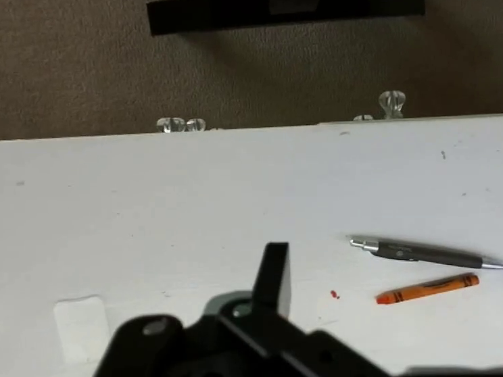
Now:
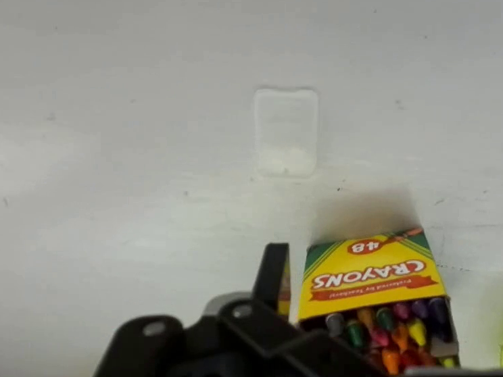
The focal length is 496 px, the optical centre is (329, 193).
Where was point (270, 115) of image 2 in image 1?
[69, 320]
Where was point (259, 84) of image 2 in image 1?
[56, 300]
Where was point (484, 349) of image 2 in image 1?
out of view
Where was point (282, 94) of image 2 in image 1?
[75, 304]
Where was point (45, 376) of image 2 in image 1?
out of view
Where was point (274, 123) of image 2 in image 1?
[73, 325]
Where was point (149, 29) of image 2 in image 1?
out of view
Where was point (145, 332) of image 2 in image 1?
on the gripper
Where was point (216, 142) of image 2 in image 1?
[29, 348]
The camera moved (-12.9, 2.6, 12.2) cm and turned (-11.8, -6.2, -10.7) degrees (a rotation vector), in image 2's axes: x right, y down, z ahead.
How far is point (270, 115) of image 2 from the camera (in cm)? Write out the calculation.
In image 1: (69, 320)
Lens distortion: small
Without the rotation = (69, 320) rotated by (11.8, 6.2, 10.7) degrees = (130, 170)
Disparity in x = 130 - 270 = -140 px
Pixels from centre = 130 - 329 = -199 px
Depth = (focal length * move right - pixels from centre * move ahead) / disparity = (496 * (-12.9) - (-199) * 12.2) / (-140) = (-6398.4 - (-2427.8)) / (-140) = -3970.6 / (-140) = 28.4 cm
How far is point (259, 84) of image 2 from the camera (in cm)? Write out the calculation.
In image 1: (56, 300)
Lens distortion: small
Without the rotation = (56, 300) rotated by (11.8, 6.2, 10.7) degrees = (120, 150)
Disparity in x = 120 - 259 = -139 px
Pixels from centre = 120 - 329 = -209 px
Depth = (focal length * move right - pixels from centre * move ahead) / disparity = (496 * (-12.9) - (-209) * 12.2) / (-139) = (-6398.4 - (-2549.8)) / (-139) = -3848.6 / (-139) = 27.7 cm
